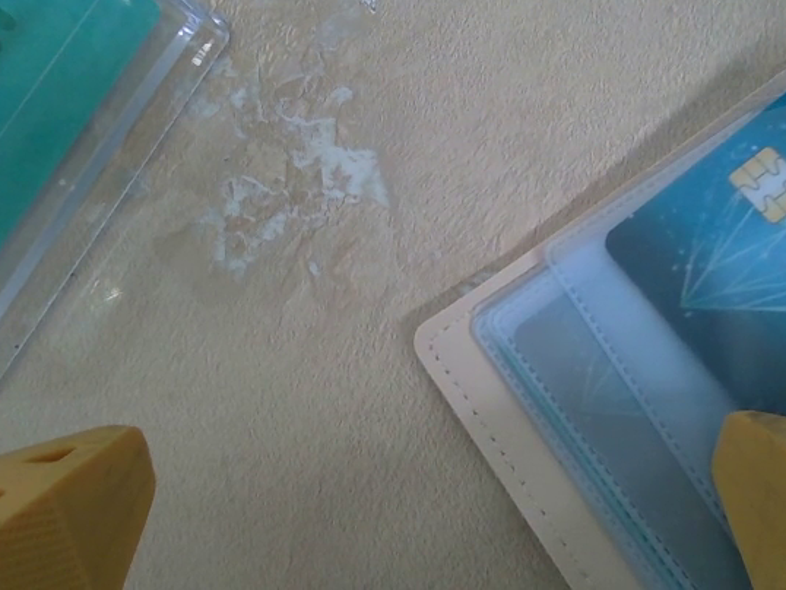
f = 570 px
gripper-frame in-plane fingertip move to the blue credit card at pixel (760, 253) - right 6 cm, up 3 cm
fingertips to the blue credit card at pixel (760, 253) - 6 cm
